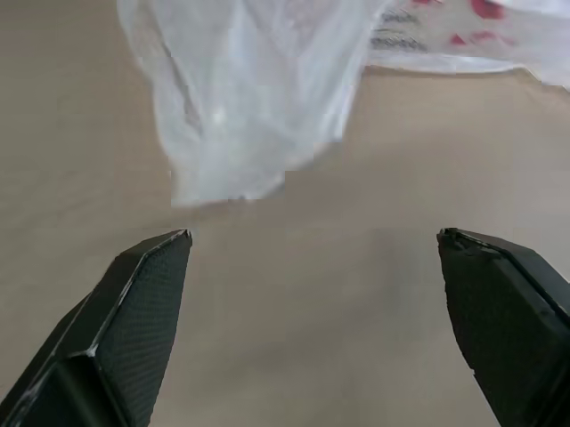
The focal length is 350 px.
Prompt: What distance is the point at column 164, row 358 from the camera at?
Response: 0.08 meters.

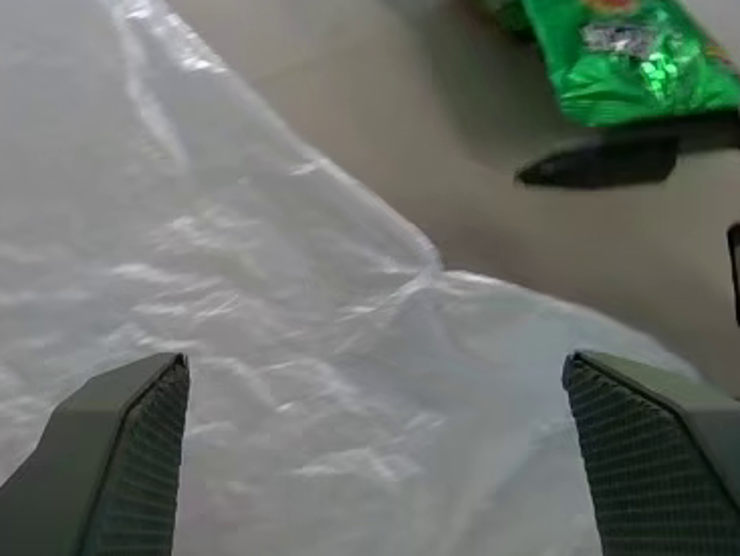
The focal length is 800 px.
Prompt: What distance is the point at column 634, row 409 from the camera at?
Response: 0.09 meters.

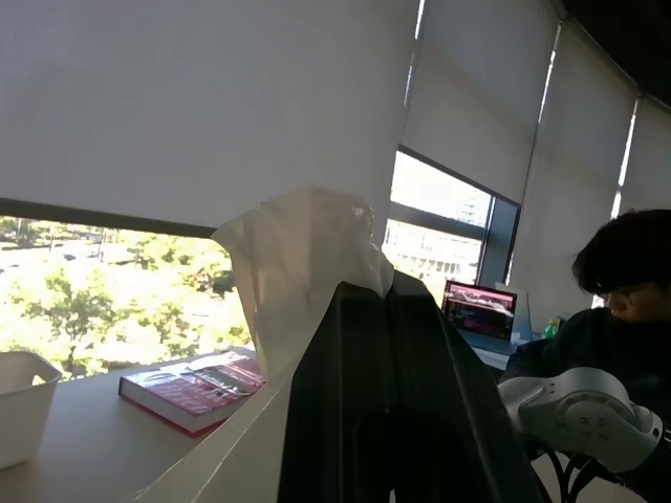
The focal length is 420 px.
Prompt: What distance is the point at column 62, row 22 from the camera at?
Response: 0.76 meters.

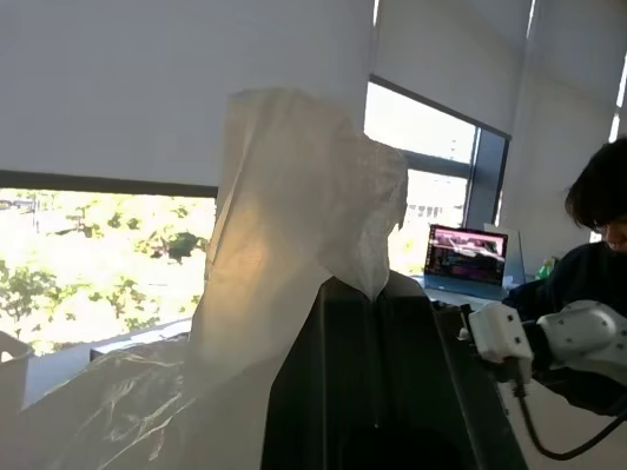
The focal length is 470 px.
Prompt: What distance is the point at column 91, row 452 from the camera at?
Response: 0.12 meters.

